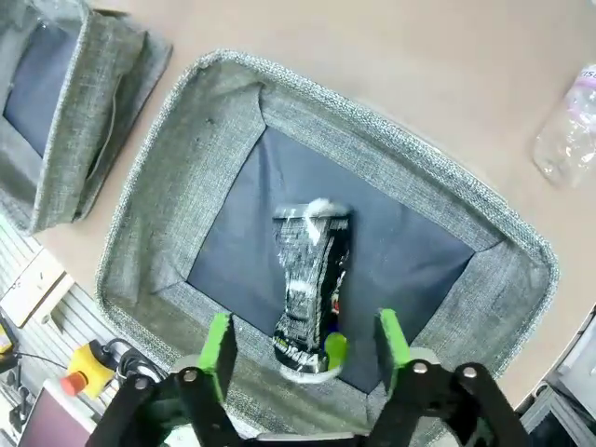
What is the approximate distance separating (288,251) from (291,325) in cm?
5.7

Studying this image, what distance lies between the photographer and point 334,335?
0.843 feet

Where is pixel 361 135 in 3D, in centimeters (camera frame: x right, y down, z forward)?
(4.8, -7.1, 24.4)

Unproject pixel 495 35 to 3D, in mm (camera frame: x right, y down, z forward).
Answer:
(174, -171, 224)

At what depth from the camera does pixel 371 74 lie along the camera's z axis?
251mm

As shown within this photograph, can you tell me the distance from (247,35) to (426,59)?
15.7 centimetres

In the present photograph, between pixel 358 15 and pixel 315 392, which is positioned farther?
pixel 315 392

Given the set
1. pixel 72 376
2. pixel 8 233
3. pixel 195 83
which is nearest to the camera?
pixel 195 83

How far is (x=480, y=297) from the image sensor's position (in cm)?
23.7

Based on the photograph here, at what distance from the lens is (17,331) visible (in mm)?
555

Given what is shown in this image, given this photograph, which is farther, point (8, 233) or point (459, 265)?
point (8, 233)

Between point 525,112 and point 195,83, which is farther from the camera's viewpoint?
point 525,112

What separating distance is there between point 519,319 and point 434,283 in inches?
3.09

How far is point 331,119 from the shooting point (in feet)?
0.81

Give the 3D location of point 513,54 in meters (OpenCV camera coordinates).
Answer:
(0.189, -0.154, 0.223)

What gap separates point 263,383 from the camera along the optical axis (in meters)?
0.27

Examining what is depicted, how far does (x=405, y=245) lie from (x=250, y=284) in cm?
13.4

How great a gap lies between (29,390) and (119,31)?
85.1 centimetres

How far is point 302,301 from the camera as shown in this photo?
0.24 m

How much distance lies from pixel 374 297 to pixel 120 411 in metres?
0.22

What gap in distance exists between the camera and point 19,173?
0.31 metres

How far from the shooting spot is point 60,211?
26.3 centimetres

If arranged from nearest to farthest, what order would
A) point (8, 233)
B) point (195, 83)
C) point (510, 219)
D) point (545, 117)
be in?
point (510, 219) → point (195, 83) → point (545, 117) → point (8, 233)
